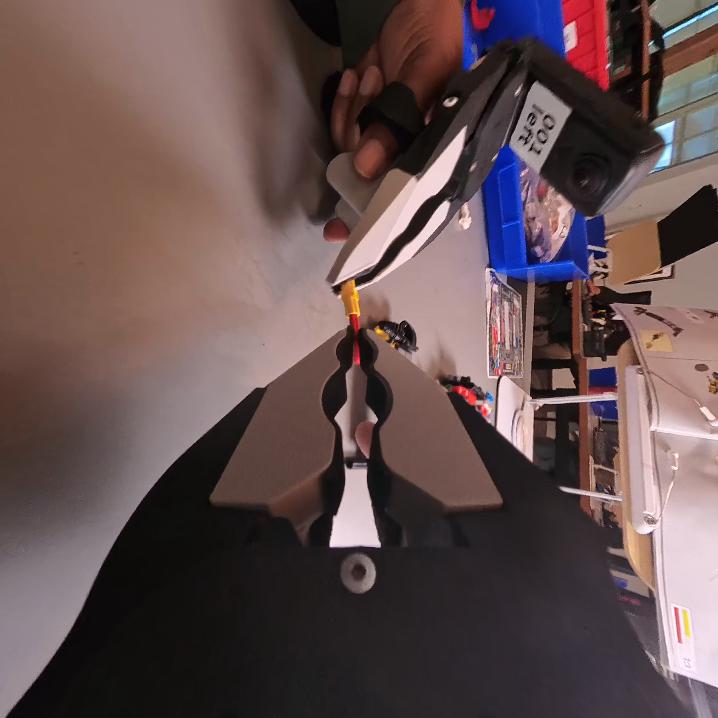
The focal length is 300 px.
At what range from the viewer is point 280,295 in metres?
0.178

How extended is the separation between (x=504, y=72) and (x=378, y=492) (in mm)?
204

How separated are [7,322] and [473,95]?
0.666 feet

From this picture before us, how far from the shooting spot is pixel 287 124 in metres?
0.186

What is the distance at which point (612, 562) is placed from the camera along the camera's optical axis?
122.2 cm

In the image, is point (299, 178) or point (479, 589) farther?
point (299, 178)

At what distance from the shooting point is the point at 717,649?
30.6cm

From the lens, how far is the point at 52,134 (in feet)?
0.356

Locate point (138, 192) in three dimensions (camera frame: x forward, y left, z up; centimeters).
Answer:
(12.7, 9.2, 7.0)

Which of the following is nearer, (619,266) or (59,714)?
(59,714)

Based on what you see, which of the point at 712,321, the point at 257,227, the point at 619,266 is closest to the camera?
the point at 257,227

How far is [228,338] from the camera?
15.4 centimetres

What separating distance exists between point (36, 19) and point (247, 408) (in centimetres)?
15.6

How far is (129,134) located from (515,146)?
0.218 metres

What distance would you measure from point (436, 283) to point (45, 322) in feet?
0.996

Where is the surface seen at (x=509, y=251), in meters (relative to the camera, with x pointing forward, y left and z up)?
(0.429, -0.211, 0.152)

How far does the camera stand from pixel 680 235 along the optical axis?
1.519 meters

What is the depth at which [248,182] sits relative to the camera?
0.543ft

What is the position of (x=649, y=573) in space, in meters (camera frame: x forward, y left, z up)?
(0.346, -0.330, -0.244)

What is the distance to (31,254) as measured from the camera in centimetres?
10.4

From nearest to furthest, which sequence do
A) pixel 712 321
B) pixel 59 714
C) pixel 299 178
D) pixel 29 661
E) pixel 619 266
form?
pixel 59 714 → pixel 29 661 → pixel 299 178 → pixel 712 321 → pixel 619 266

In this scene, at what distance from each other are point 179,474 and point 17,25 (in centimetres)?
16.1

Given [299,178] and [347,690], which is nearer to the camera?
[347,690]
